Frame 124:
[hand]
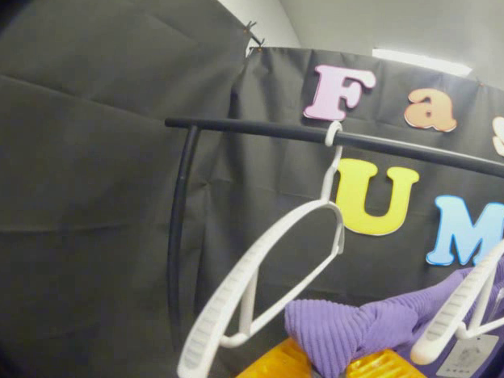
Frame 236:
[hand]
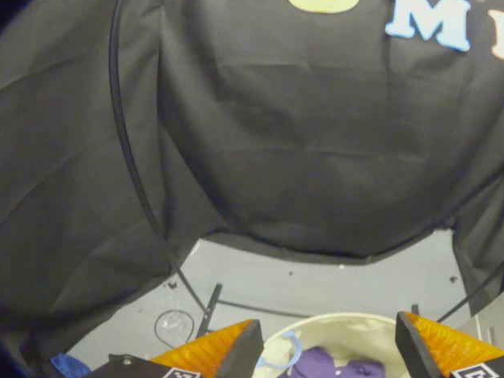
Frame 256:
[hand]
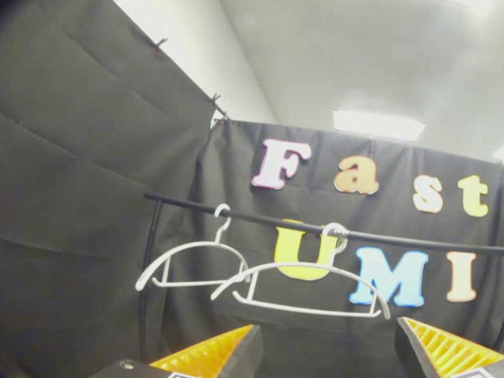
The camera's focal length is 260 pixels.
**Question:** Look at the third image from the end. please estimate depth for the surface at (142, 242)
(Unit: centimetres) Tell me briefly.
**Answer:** The depth is 78.3cm.

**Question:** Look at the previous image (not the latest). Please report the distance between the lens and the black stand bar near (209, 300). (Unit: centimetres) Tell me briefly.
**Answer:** Roughly 91.9cm from the viewpoint.

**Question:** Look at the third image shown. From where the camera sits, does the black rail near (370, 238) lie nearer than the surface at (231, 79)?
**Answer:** yes

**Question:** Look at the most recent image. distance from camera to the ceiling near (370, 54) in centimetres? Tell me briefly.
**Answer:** Looks like 197.5cm.

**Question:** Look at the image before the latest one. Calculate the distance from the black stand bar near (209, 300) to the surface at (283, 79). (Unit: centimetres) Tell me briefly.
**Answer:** Best guess: 97.5cm.

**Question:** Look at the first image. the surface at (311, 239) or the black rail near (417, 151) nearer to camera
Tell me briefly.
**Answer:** It's the black rail near (417, 151).

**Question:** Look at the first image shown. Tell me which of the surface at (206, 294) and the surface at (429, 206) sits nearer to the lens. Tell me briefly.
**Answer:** The surface at (429, 206) is nearer.

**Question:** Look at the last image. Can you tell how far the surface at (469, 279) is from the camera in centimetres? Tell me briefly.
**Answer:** The depth is 83.6cm.

